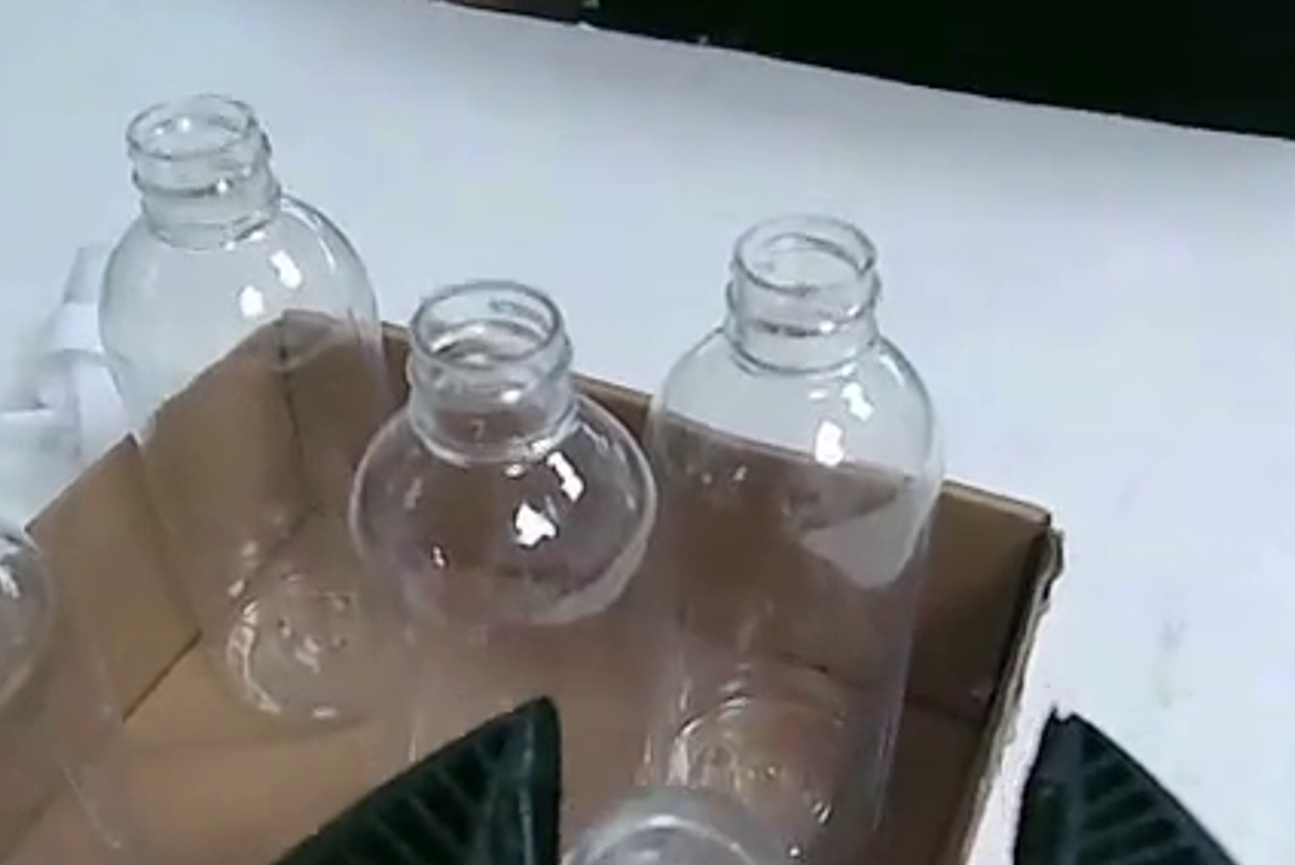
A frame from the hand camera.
Prompt: Report the longest visible dimension of the bottle near (242, 328). Use centimeters. Just the number.
Response: 11.5

Prompt: How much is the width of the bottle near (242, 328) in centimeters? Just the number.
Response: 4.0

Prompt: From where this photo was taken, how far away is the bottle near (242, 328) in centimeters? Just the number.
Response: 20.4

